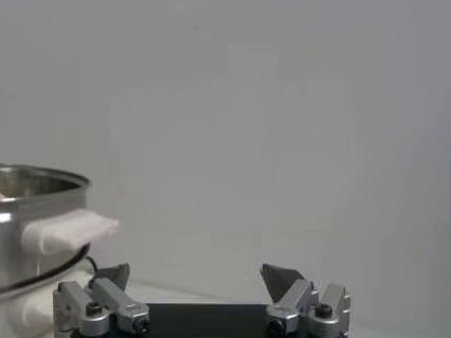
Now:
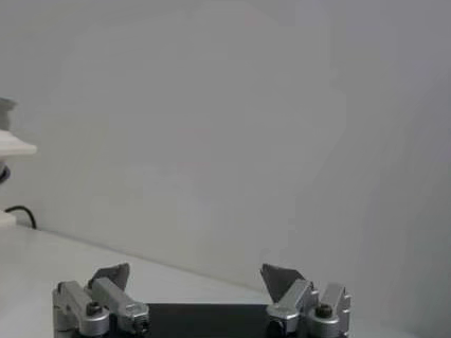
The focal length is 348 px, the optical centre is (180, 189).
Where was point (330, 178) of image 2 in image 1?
[372, 204]
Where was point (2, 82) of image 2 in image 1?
[57, 146]
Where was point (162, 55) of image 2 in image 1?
[199, 108]
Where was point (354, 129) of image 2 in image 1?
[388, 156]
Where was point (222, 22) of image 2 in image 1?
[251, 73]
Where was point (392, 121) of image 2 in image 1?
[425, 144]
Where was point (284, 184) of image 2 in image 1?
[327, 214]
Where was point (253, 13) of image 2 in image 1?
[278, 61]
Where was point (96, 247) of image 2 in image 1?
[156, 287]
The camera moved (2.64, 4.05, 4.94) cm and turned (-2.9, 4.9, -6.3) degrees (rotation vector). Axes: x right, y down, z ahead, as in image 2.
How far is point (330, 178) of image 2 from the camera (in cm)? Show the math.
Match in image 1: (372, 204)
Lens distortion: small
With the camera's turn undone = (372, 204) rotated by (2.9, -4.9, 6.3) degrees = (333, 205)
Disparity in y = 205 - 178 = 27 px
Pixels from centre = 205 - 189 = 16 px
Depth = (focal length * move down - pixels from centre * move ahead) / disparity = (348 * 4.05 - 16 * 4.94) / 27 = (1409.4 - 79.04) / 27 = 1330.36 / 27 = 49.3 cm
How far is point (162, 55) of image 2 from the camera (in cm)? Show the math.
Match in image 1: (199, 108)
Lens distortion: small
With the camera's turn undone = (199, 108) rotated by (2.9, -4.9, 6.3) degrees = (179, 90)
Disparity in y = 90 - 55 = 35 px
Pixels from centre = 90 - 189 = -99 px
Depth = (focal length * move down - pixels from centre * move ahead) / disparity = (348 * 4.05 - (-99) * 4.94) / 35 = (1409.4 - (-489.06)) / 35 = 1898.46 / 35 = 54.2 cm
